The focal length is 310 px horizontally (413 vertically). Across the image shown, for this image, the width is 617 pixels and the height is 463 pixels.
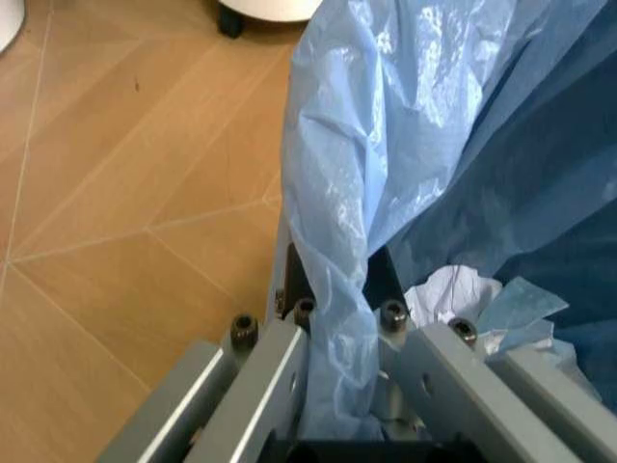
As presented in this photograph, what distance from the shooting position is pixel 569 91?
0.153 metres

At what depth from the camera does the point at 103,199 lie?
54.1 centimetres

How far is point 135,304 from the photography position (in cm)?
47.3

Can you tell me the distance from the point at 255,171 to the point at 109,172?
0.868ft

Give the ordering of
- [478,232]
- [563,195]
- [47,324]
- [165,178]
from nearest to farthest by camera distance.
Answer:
[563,195] → [478,232] → [47,324] → [165,178]

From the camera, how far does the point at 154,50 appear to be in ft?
2.319

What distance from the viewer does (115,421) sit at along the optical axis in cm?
41.1

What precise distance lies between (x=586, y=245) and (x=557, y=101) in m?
0.069

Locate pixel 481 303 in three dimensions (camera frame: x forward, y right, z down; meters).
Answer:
(0.228, 0.128, 0.038)

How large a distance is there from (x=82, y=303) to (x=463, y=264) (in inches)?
20.26

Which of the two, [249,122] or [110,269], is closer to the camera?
[110,269]

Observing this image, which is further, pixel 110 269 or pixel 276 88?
pixel 276 88

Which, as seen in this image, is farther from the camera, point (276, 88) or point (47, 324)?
point (276, 88)

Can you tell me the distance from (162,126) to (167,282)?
25.9 cm

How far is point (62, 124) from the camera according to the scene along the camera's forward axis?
0.599 m

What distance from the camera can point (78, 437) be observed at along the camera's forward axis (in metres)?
0.400

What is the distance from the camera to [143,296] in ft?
1.571

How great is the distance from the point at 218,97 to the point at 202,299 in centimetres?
34.5

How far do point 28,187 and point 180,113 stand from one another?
276 millimetres

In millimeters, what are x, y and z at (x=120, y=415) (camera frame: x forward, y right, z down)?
(414, -250, 182)

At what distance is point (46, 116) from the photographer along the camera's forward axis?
604mm

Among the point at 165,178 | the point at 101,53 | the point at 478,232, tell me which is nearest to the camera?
the point at 478,232

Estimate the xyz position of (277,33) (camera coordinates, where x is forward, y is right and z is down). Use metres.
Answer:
(0.772, -0.073, -0.372)
